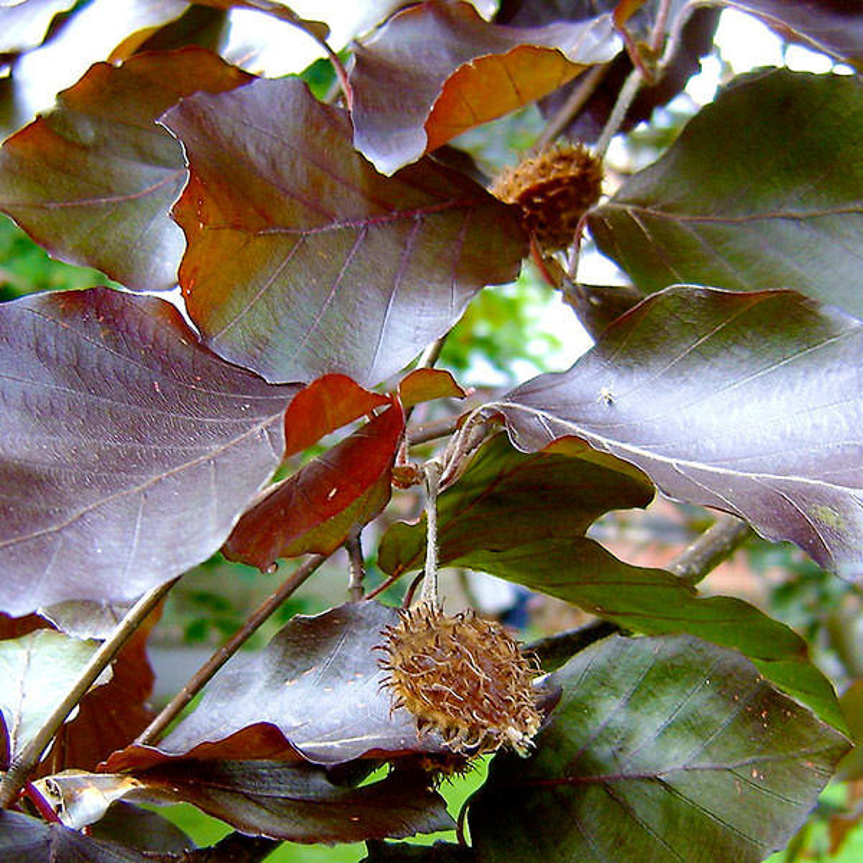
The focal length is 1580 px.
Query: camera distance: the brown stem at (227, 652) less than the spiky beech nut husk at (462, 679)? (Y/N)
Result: N
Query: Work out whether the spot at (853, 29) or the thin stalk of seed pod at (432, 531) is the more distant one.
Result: The more distant is the spot at (853, 29).
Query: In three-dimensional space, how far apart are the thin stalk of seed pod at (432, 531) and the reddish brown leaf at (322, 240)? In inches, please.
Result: That's roughly 1.8 in.
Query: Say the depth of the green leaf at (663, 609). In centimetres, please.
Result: About 23.3 cm from the camera.
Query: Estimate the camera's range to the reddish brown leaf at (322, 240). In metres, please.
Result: Roughly 0.220 m from the viewpoint.
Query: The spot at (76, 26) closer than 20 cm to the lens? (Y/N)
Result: N
